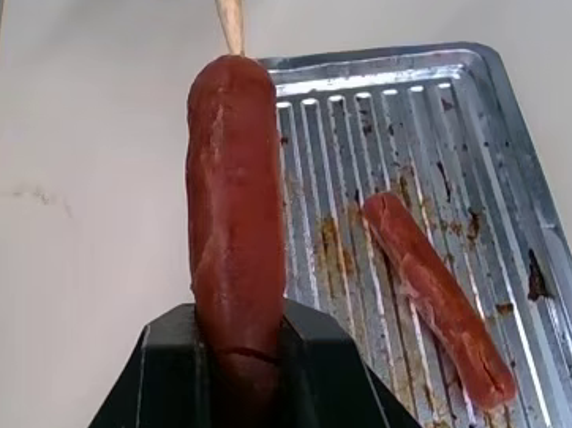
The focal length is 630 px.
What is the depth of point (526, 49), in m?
0.29
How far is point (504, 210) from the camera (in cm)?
25.2
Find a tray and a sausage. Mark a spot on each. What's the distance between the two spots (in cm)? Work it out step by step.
Tray: at (414, 122), depth ~ 27.6 cm
Sausage: at (436, 292), depth ~ 22.8 cm
Offset across the image ~ 7.4 cm
Depth offset = 27.6 - 22.8 = 4.8 cm
Distance = sqrt(offset across the image**2 + depth offset**2) = sqrt(7.4**2 + 4.8**2) = 8.8 cm
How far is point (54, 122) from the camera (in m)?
0.32
